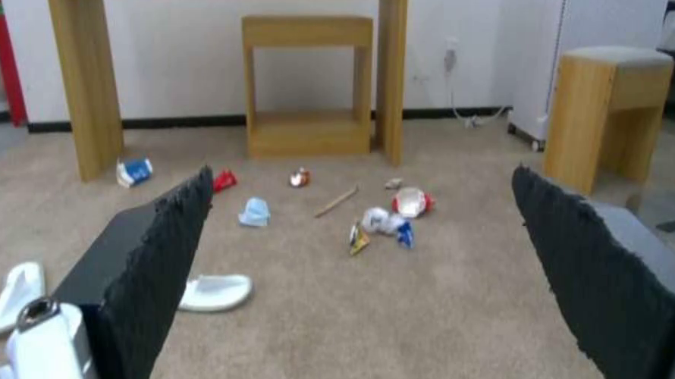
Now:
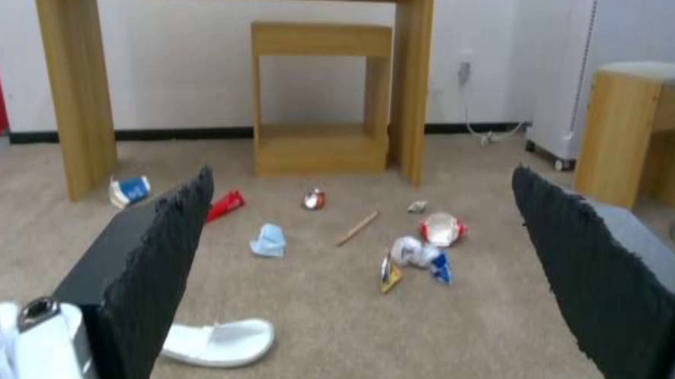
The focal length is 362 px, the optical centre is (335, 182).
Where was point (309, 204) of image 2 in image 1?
[294, 182]
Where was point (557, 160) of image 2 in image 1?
[534, 141]
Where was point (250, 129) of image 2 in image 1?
[244, 116]
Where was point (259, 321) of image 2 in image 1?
[240, 276]
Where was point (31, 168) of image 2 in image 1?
[47, 154]
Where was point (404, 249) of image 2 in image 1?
[373, 218]
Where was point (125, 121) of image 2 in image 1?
[131, 111]
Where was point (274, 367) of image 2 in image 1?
[250, 311]
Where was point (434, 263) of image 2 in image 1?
[399, 230]
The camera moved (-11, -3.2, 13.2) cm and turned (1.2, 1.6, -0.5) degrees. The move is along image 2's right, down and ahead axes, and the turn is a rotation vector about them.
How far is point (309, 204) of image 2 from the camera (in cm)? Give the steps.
In image 1: (294, 182)
Lens distortion: small
Corrected for the turn = (294, 182) rotated by (-1.2, -1.6, 0.5) degrees = (284, 189)
Parallax in x = 284 − 309 = -25 px
Pixels from centre = 284 − 335 = -51 px
Depth = (focal length × move right − pixels from centre × move ahead) / parallax = (362 × (-11) − (-51) × 13.2) / (-25) = (-3982 − (-673.2)) / (-25) = -3308.8 / (-25) = 132.4 cm
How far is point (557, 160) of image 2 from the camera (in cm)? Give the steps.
In image 1: (534, 141)
Lens distortion: small, but non-square pixels can throw off triangulation
Depth ≈ 176.4 cm
